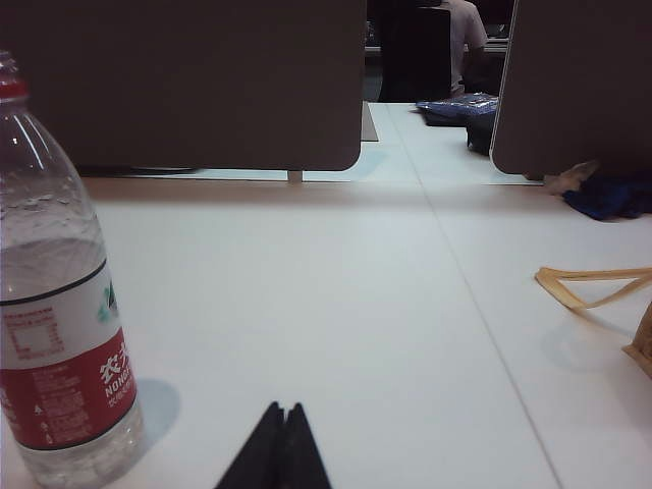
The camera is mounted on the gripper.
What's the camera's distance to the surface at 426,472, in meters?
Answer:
Around 0.276 m.
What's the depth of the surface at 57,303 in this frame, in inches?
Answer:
Somewhere near 8.5 in.
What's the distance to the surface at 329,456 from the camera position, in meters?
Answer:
Around 0.285 m.
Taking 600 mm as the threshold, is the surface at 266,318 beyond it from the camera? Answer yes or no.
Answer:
no
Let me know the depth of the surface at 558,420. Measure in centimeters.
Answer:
Its depth is about 31.4 cm.
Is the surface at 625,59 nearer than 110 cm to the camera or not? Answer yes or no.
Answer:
yes
